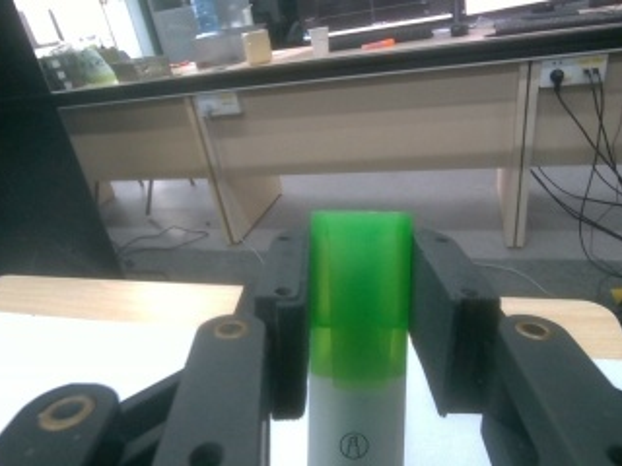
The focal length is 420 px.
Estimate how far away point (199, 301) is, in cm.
48.7
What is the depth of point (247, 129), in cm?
158.8
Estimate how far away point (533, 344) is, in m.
0.066
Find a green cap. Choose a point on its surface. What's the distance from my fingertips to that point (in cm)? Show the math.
Where the fingertips would meet: pixel (355, 265), depth: about 11.2 cm
Green cap: pixel (360, 239), depth: about 9.1 cm
Forward = object depth - fingertip depth = 9.1 - 11.2 = -2.1 cm
Right of the fingertips: about -0.1 cm
Down from the fingertips: about -0.7 cm
Total distance = sqrt(forward^2 + right^2 + down^2) = sqrt((-2.1)^2 + (-0.1)^2 + (-0.7)^2) = 2.2 cm
